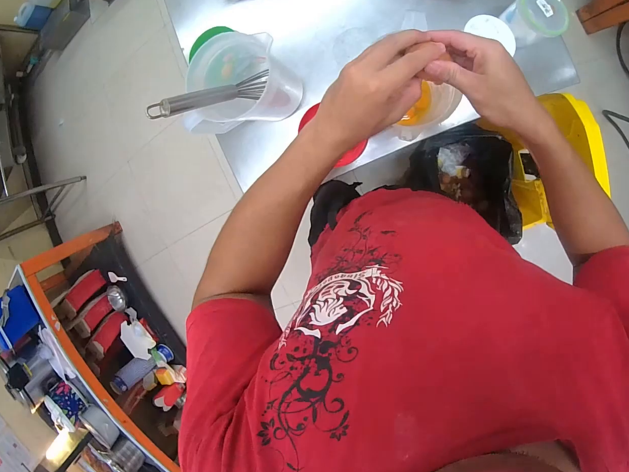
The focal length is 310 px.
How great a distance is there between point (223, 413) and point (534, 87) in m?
0.761

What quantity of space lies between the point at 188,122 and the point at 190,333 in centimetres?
29.2

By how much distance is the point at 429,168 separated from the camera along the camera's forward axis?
87.4 cm

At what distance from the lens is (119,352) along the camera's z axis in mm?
1630

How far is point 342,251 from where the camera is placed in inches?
14.79

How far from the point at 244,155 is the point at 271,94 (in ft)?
0.802

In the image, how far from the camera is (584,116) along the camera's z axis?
16.72 inches

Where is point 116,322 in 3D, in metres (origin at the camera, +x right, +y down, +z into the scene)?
(-1.271, 0.534, 1.636)

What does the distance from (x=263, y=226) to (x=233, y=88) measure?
236 mm

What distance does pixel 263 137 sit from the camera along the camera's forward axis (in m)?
0.607

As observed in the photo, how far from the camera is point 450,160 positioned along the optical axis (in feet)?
3.578

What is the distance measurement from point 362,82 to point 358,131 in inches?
2.14

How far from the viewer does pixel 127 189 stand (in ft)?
5.549

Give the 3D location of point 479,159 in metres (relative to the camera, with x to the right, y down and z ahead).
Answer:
(0.587, -0.276, 0.985)

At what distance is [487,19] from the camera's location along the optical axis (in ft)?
1.149

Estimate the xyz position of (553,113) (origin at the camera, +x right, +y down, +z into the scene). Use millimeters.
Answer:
(662, -352, 639)

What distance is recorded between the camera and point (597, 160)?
432 millimetres
